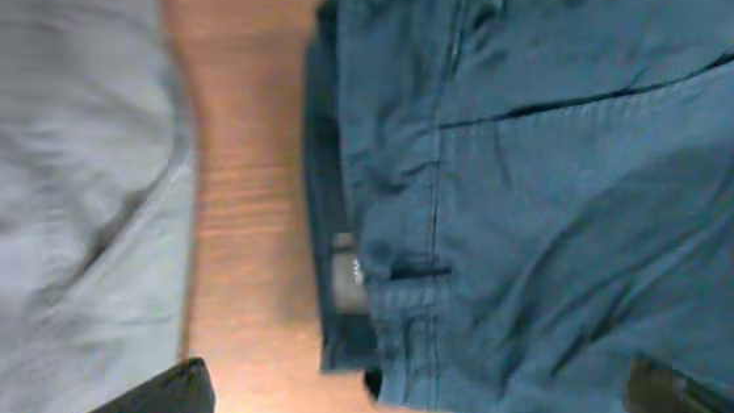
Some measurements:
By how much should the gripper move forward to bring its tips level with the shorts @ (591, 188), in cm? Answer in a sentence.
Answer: In the gripper's forward direction, the gap from the tips to the shorts @ (591, 188) measures 15.7 centimetres.
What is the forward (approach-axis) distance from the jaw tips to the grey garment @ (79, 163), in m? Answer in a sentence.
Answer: Measured along the approach axis, the fingertips are short of the grey garment @ (79, 163) by 0.125 metres.
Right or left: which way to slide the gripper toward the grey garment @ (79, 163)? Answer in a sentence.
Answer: To reach the grey garment @ (79, 163), the hand has to go left.
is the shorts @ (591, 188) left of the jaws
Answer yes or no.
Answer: No.
